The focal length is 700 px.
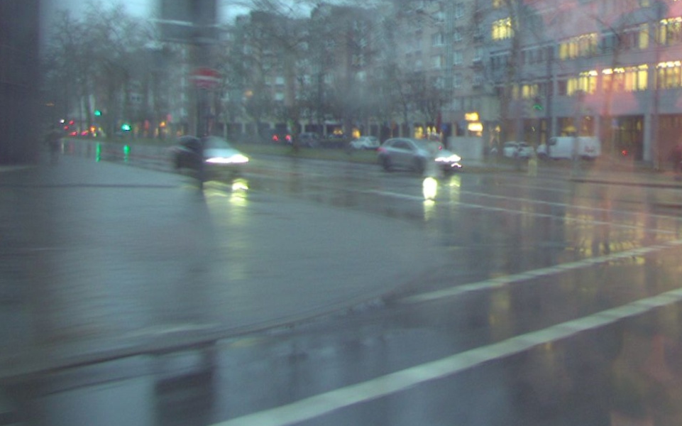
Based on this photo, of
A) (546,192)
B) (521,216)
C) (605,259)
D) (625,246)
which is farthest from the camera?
(546,192)

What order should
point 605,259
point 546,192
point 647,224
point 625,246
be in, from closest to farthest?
1. point 605,259
2. point 625,246
3. point 647,224
4. point 546,192

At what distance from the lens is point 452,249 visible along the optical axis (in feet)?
33.8

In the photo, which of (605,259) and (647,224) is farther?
(647,224)

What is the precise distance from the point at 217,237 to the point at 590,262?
5372 millimetres

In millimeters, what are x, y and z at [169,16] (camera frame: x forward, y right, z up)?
(19826, -4802, 5352)

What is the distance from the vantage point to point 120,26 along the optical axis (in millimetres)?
75999

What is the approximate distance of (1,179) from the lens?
19221mm

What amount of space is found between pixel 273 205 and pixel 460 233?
16.7ft

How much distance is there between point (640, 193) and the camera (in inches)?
774

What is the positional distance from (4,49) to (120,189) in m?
8.29

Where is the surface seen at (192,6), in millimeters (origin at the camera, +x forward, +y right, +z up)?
(19901, -4182, 5648)

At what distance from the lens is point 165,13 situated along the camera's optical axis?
65.5ft

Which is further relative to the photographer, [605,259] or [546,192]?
[546,192]

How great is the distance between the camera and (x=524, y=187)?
2099cm

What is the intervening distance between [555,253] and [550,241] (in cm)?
100

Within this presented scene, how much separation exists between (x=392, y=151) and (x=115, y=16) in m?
53.6

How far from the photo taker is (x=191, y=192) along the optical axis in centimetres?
1819

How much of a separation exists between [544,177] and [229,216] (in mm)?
16270

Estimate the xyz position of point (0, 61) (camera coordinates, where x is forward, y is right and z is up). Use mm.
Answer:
(22407, -10615, 4589)

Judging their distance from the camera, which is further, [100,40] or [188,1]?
[100,40]

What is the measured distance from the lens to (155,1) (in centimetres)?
1983

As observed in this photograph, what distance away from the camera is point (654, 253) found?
32.7 feet
